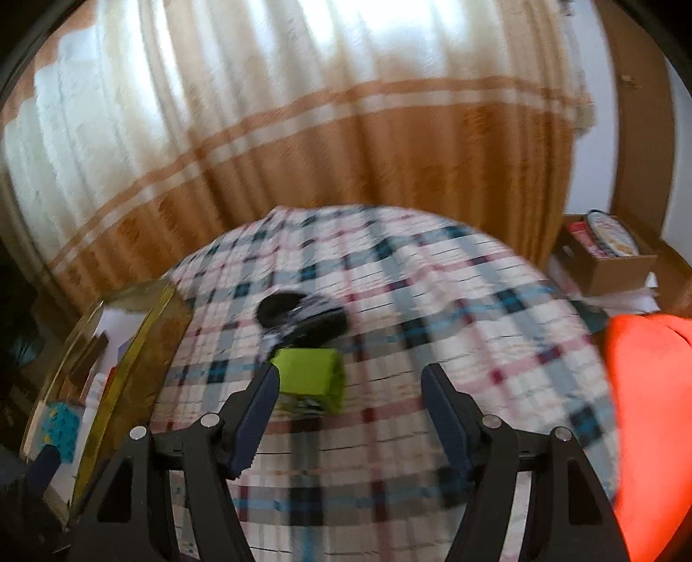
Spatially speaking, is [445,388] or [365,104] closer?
[445,388]

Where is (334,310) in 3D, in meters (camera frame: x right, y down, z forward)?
(-0.010, 0.009, 0.188)

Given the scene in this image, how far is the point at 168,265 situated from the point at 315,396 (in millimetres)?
770

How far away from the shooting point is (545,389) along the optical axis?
0.384 feet

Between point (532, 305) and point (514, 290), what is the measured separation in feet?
0.067

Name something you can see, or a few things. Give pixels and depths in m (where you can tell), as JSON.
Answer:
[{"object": "orange cushion", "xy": [649, 411]}, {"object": "wooden door", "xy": [640, 130]}, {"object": "green cube", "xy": [312, 381], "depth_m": 0.141}, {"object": "round tin", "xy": [613, 233]}]

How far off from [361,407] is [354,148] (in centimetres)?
48.5

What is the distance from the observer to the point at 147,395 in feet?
0.575

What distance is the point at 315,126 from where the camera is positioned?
41.2cm

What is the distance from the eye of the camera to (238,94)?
367 millimetres

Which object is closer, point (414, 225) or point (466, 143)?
point (414, 225)

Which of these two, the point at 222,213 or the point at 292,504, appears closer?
the point at 292,504

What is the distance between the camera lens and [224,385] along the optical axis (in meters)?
0.188

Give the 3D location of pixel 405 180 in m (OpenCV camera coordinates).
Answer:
(0.128, -0.266, 0.550)

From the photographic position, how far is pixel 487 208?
630mm

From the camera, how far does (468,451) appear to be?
6.3 cm

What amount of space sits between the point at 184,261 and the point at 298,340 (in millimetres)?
313

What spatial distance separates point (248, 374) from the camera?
192 mm
